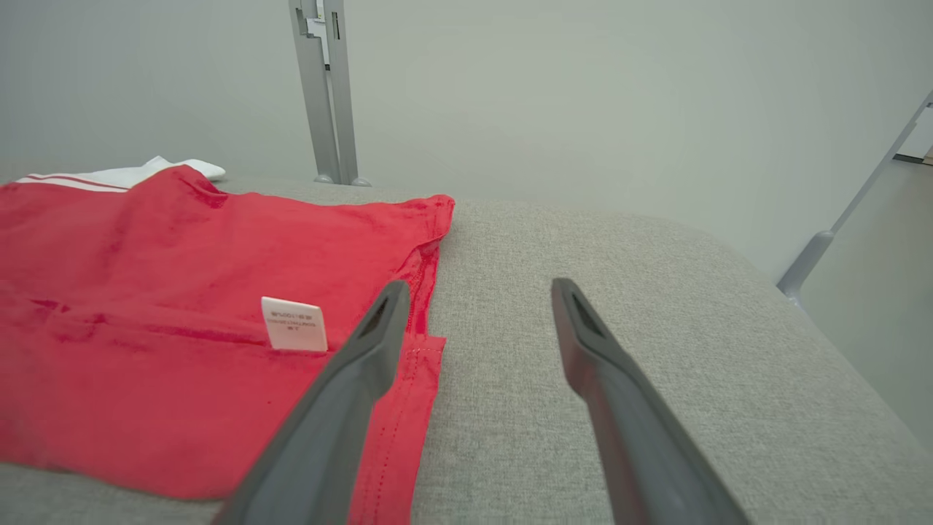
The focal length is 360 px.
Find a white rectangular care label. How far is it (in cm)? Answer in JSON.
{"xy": [293, 318], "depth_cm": 16.3}
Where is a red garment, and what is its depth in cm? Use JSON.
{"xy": [150, 389], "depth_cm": 16.2}
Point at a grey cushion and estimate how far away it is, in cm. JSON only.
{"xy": [807, 445], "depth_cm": 18.8}
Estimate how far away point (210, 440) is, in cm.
14.8
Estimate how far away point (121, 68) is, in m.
0.584
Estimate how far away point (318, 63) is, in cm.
57.2
